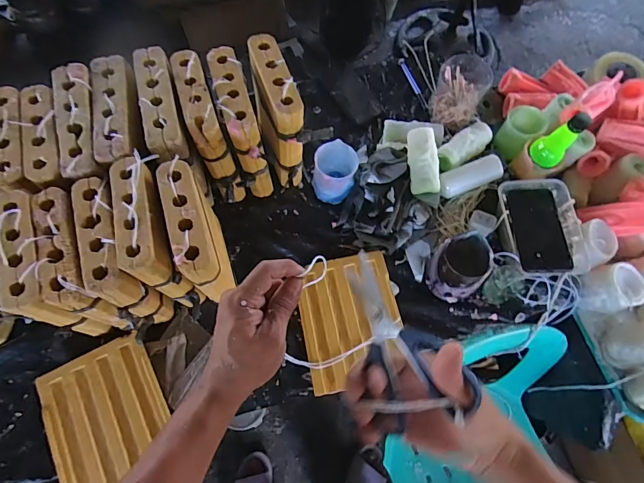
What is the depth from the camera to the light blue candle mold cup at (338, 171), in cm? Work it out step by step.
Edge pixels: (335, 139), (335, 204)
Real size parallel to the image plane ≈ 11.9 cm
Apparent size = 204 − 139 = 65 px
Focal length ≈ 390 px
Distance = focal length × real size / apparent size = 390 × 11.9 / 65 = 71.4 cm
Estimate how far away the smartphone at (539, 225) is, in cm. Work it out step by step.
Edge pixels: (524, 188), (550, 272)
Real size parallel to the image plane ≈ 14.4 cm
Apparent size = √((550 − 524)² + (272 − 188)²) = 88 px
Distance = focal length × real size / apparent size = 390 × 14.4 / 88 = 63.8 cm
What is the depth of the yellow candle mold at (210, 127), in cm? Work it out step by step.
Edge pixels: (178, 51), (232, 202)
Real size parallel to the image plane ≈ 26.9 cm
Apparent size = √((232 − 178)² + (202 − 51)²) = 160 px
Distance = focal length × real size / apparent size = 390 × 26.9 / 160 = 65.6 cm
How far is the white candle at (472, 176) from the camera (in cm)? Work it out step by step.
Edge pixels: (440, 189), (502, 164)
Real size parallel to the image plane ≈ 12.3 cm
Apparent size = √((502 − 440)² + (189 − 164)²) = 67 px
Distance = focal length × real size / apparent size = 390 × 12.3 / 67 = 71.6 cm
